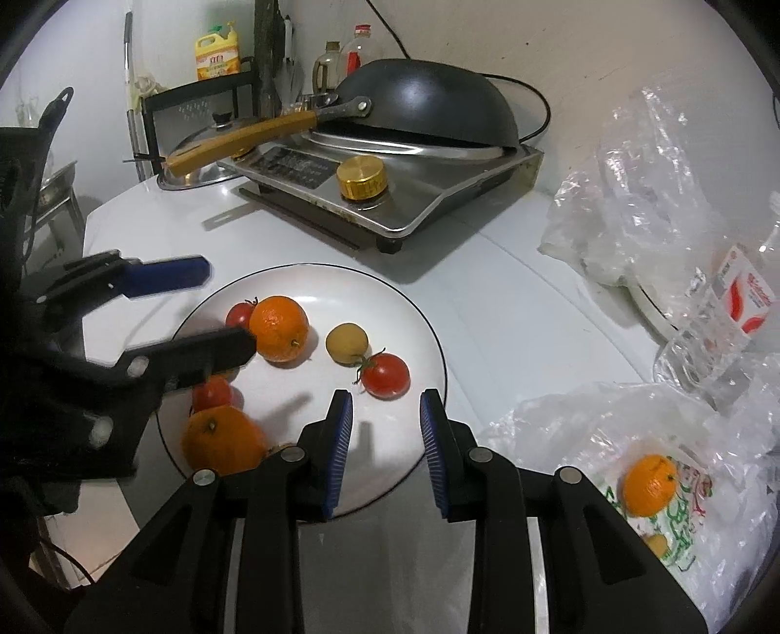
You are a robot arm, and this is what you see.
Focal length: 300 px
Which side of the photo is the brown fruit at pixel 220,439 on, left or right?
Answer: left
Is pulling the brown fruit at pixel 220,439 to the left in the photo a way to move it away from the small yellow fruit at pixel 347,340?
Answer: yes
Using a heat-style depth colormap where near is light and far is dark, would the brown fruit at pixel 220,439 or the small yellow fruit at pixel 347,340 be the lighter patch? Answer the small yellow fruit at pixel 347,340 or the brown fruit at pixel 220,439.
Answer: the brown fruit
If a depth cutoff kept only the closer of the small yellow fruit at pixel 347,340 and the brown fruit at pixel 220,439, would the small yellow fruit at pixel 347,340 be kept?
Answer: no
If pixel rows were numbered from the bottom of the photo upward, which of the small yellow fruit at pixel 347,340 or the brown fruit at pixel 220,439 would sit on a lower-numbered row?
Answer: the brown fruit
